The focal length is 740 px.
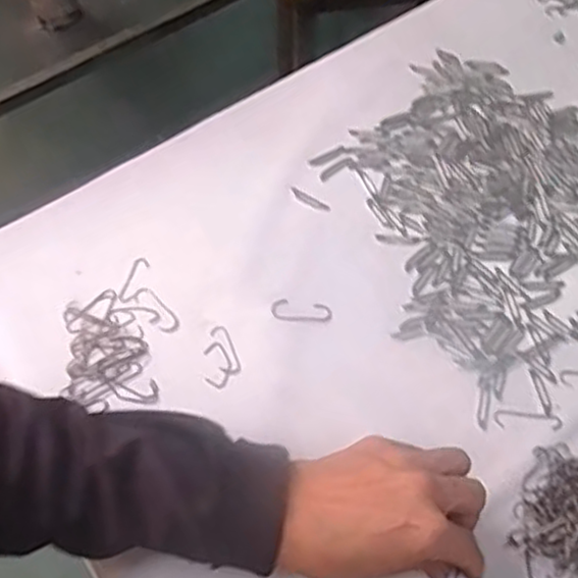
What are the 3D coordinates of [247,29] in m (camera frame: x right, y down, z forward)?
(-0.086, -0.533, 1.539)

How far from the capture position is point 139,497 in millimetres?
346

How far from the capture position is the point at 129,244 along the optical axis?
0.56 metres

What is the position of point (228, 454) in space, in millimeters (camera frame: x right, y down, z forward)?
(-30, 82, 365)

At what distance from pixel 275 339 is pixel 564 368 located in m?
0.20

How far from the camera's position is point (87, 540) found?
353 millimetres

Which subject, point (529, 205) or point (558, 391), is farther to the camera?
point (529, 205)

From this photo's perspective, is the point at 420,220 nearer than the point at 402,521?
No

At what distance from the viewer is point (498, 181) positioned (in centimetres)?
57.8

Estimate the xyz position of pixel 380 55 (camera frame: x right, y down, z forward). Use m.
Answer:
(0.082, -0.208, 0.665)

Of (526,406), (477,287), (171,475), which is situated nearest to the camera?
(171,475)

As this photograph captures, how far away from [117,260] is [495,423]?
0.29m

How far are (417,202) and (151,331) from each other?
8.88 inches

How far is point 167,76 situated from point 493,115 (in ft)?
3.59

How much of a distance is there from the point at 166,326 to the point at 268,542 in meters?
0.21

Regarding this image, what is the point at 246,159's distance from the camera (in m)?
0.60

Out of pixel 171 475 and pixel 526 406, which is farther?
pixel 526 406

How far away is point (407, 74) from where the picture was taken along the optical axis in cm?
65.2

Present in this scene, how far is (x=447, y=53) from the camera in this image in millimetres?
662

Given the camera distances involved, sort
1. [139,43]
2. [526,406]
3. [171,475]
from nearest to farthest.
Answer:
[171,475]
[526,406]
[139,43]

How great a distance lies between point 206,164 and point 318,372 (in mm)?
203

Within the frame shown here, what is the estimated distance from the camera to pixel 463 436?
470mm

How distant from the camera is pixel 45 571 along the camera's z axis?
1262 millimetres
